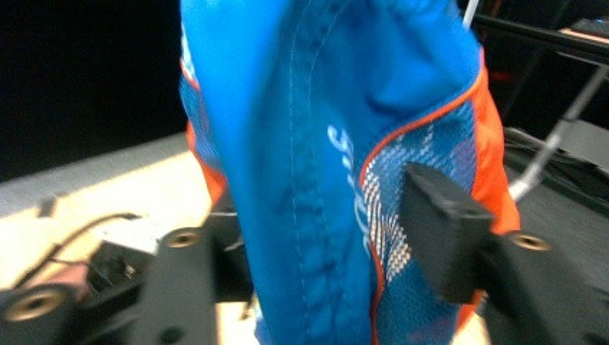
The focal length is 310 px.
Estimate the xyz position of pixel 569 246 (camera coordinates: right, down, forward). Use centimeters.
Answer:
(109.4, 30.7, 127.6)

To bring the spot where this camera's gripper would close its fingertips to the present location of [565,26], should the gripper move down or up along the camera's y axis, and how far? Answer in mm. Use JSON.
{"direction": "up", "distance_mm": 562}

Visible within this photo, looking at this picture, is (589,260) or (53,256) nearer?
(53,256)

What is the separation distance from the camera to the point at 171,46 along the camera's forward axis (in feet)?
4.188

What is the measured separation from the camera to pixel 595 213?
1433 mm

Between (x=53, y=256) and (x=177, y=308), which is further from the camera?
(x=53, y=256)

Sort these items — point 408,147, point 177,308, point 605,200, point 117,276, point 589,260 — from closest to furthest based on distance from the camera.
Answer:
point 177,308 < point 408,147 < point 117,276 < point 589,260 < point 605,200

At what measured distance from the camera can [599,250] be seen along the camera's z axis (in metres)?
1.269

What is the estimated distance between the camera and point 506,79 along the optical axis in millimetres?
1450

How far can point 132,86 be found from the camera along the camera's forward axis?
1.279 m

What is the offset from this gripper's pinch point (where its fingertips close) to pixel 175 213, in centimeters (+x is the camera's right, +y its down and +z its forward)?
(-22.3, 6.3, 41.0)

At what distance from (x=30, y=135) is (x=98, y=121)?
0.737 ft

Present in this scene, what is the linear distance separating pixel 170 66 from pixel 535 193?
1800mm

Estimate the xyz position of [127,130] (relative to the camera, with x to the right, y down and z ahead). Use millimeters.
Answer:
(-784, -186, 1378)

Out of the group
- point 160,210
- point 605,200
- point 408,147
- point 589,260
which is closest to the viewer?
point 408,147

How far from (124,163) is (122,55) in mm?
485

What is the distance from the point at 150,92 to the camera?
1.338m

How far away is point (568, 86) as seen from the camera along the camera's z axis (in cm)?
161.6

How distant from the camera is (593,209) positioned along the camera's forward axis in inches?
57.32

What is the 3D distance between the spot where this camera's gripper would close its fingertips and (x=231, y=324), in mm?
348

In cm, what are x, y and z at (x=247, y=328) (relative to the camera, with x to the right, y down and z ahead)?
(-7.0, 19.6, 38.9)

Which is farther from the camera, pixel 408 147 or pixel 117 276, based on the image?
pixel 117 276

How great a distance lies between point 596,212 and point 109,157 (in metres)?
2.277

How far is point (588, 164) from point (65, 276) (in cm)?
223.1

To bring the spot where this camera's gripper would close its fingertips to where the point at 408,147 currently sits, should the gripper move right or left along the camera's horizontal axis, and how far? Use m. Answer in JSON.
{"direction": "right", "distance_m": 0.022}

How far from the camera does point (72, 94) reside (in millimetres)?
1164

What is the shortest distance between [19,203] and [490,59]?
2279mm
